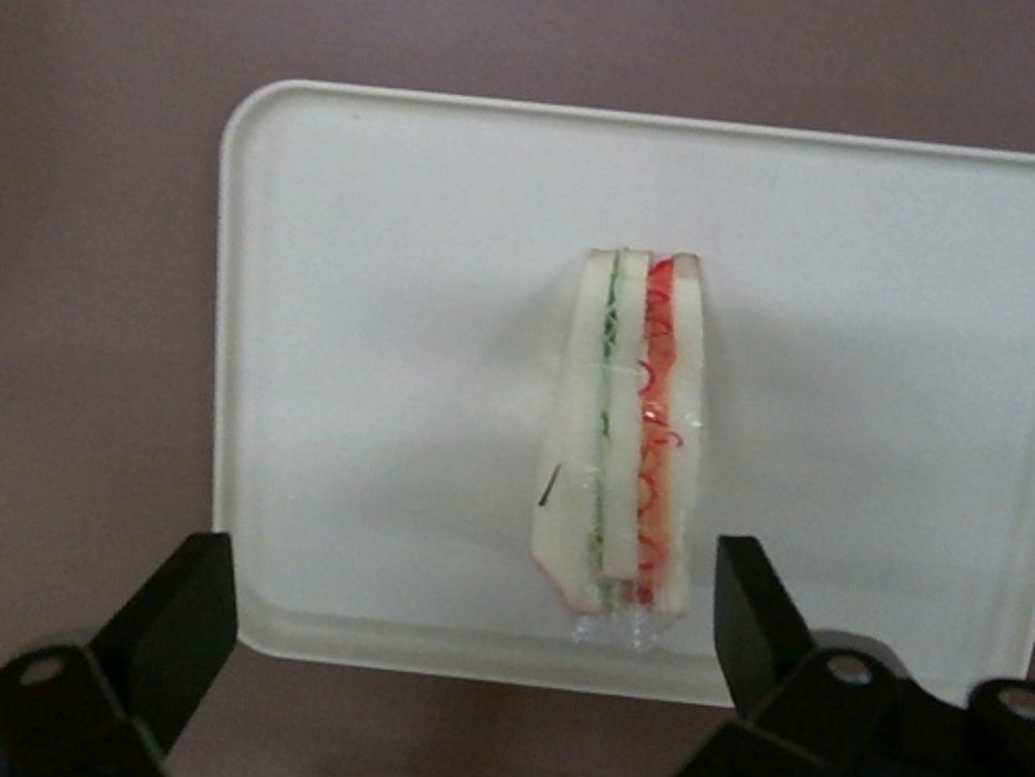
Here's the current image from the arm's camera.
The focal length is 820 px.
Operator: Claim one says the cream tray near x=392, y=297 is the smaller object; claim two says the sandwich is the smaller object. Which is right, claim two or claim one?
Robot: claim two
Operator: Held up at the same distance, which would hide a smaller area of the wall behind it, the cream tray near x=392, y=297 or the sandwich?
Robot: the sandwich
